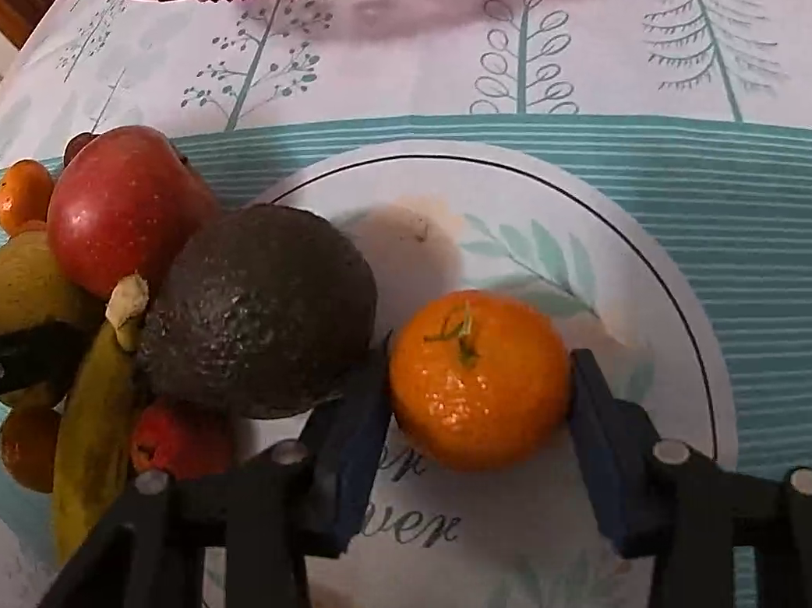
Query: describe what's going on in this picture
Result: a dark gripper is closed around an orange citrus fruit over a patterned tablecloth, with an avocado, a red apple, a banana and other fruit grouped on the left.
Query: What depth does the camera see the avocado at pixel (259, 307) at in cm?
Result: 9.4 cm
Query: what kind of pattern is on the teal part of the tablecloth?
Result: it has thin pale horizontal stripes running across it.
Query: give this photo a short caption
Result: gripper grabbing a mandarin beside assorted fruit
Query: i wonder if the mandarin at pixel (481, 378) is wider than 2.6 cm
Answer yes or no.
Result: Yes
